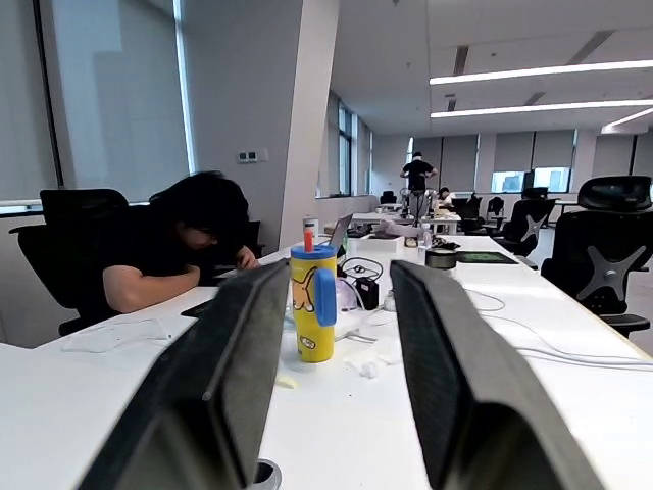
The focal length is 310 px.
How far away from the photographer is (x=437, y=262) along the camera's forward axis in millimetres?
619

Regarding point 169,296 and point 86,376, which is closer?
point 86,376

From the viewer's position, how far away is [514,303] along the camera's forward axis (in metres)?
0.838

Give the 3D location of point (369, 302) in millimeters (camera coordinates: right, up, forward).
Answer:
(103, -111, 808)

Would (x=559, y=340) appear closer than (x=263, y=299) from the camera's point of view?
No

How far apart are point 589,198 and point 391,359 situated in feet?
4.377

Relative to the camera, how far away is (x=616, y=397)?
45.0cm

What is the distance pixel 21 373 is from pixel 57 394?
0.410ft

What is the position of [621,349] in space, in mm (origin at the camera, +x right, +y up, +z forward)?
(554, -170, 583)

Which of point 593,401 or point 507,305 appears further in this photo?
point 507,305

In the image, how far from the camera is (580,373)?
515mm

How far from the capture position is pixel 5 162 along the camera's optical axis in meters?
1.429

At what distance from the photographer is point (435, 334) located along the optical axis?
0.064 m

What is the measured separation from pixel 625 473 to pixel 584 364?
252 millimetres

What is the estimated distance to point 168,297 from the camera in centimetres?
89.4

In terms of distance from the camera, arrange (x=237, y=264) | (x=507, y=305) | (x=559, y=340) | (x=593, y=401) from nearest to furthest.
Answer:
(x=593, y=401), (x=559, y=340), (x=507, y=305), (x=237, y=264)

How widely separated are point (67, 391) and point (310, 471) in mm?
414

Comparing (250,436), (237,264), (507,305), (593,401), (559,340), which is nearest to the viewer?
(250,436)

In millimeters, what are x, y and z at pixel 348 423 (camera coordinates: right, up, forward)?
(24, -218, 416)

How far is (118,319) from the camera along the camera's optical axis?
76.4 centimetres

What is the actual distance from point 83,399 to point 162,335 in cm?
21.7

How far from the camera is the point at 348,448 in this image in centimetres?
37.4
